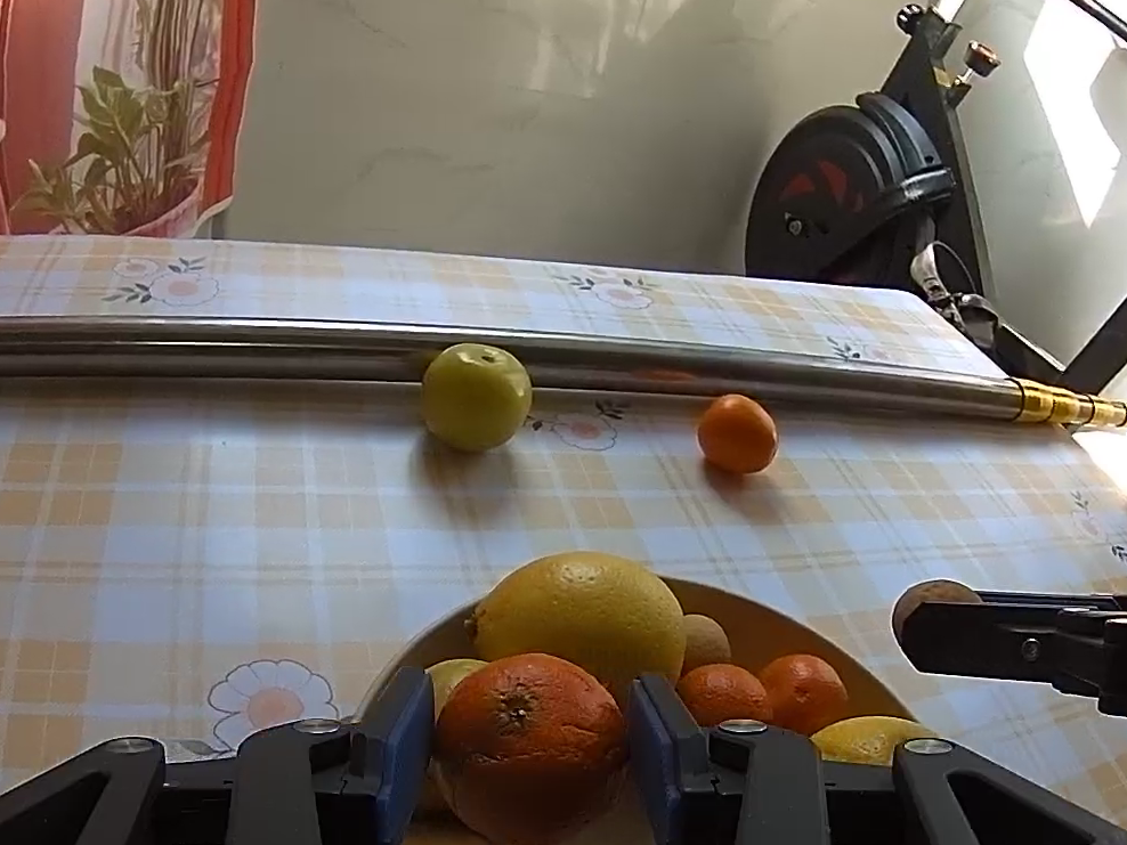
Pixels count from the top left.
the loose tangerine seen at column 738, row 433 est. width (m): 0.037
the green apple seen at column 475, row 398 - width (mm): 46
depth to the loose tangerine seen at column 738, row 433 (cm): 38.7
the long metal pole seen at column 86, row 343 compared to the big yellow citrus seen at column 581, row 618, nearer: big yellow citrus
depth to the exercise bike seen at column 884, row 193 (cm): 114.4
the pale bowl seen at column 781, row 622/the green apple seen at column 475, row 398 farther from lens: green apple
